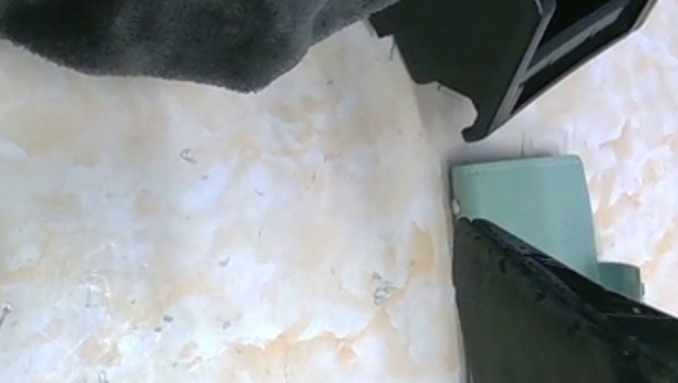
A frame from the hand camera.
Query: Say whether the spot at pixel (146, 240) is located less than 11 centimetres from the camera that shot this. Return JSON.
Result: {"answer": false}
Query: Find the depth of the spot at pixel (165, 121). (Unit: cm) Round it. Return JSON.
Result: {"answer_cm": 27}
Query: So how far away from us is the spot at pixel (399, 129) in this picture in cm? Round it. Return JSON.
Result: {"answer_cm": 33}
